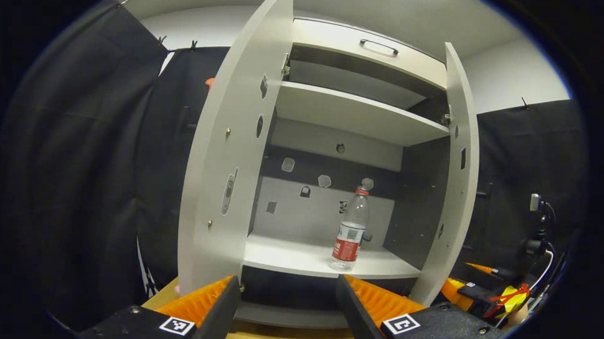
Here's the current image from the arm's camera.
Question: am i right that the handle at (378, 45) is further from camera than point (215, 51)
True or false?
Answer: False

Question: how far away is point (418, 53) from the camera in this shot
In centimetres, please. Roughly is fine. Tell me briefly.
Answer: Estimated at 45cm.

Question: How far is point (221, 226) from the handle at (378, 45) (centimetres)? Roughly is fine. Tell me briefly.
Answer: Approximately 63cm.

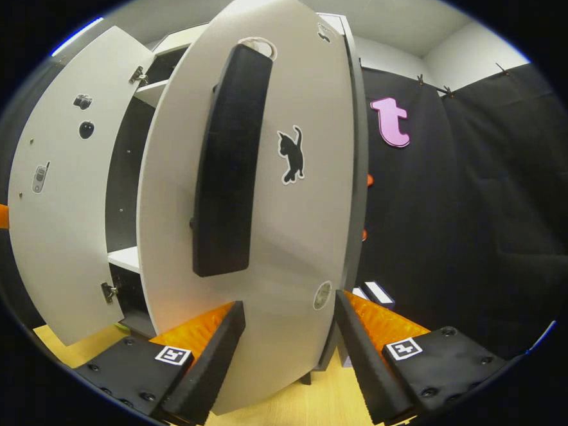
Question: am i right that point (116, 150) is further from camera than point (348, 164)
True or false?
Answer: True

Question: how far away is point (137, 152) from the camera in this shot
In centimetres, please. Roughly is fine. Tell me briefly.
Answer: Estimated at 43cm.

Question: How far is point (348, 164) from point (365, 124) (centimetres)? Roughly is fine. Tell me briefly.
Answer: Approximately 9cm.

